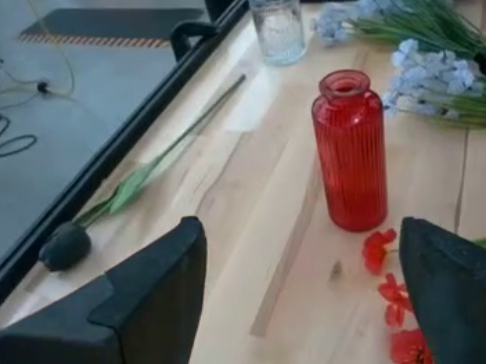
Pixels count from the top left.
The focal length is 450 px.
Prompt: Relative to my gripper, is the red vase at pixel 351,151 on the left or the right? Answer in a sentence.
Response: In the photo, the red vase at pixel 351,151 is found to the right of the gripper.

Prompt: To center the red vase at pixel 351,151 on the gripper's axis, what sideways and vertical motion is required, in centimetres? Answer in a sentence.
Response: The sideways and vertical offset from the gripper's axis to the red vase at pixel 351,151 is 5 centimetres right and 5 centimetres down.

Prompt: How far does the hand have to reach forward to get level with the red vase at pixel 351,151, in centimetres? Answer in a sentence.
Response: In the pointing direction, the distance still to close between the jaws and the red vase at pixel 351,151 is 20 centimetres.

